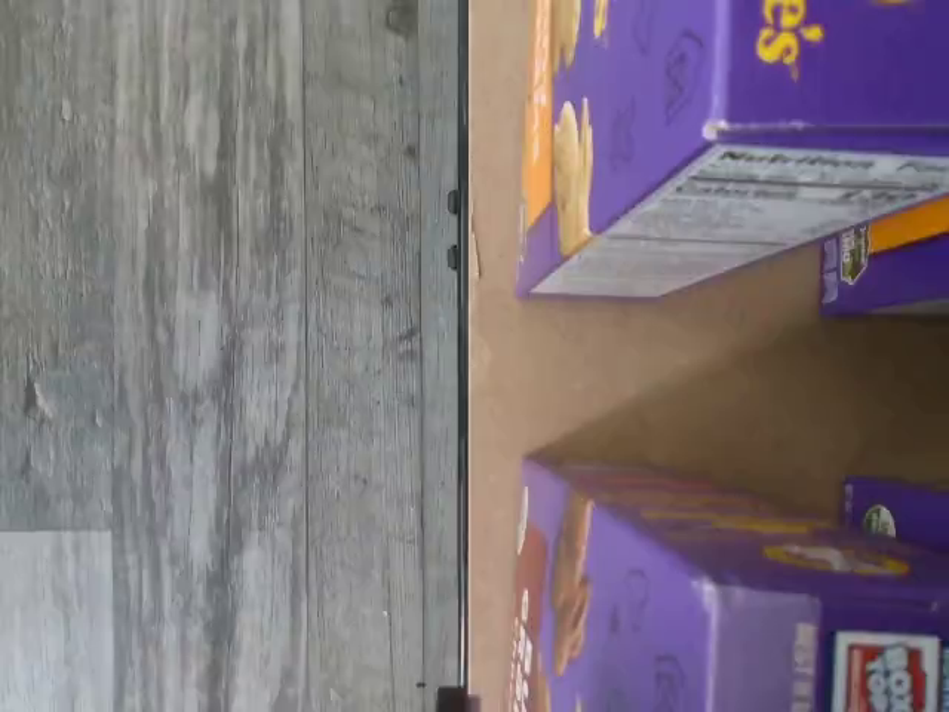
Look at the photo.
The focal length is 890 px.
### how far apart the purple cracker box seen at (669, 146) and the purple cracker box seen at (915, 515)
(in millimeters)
188

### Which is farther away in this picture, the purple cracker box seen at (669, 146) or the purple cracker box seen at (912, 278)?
purple cracker box seen at (912, 278)

